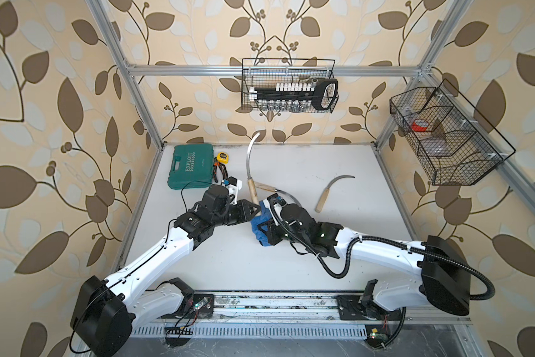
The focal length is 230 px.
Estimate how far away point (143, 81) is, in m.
0.999
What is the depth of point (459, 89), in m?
0.781
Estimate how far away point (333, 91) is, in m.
0.849
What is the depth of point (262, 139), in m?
1.254
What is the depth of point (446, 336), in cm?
70.5
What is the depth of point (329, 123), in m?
1.163
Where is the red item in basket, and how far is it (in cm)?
(415, 127), 82.5 cm
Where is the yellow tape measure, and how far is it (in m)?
(222, 157), 1.151 m
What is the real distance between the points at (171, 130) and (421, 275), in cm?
115.2
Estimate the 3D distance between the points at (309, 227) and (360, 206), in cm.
48.8
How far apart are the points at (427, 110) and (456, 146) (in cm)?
19.4
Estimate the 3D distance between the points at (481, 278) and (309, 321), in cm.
50.0
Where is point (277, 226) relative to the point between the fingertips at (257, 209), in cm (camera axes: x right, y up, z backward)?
5.9, -3.8, 7.4
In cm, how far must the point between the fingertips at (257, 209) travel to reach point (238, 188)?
10.2
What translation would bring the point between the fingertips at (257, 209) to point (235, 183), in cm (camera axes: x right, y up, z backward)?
-7.1, 9.1, 3.7
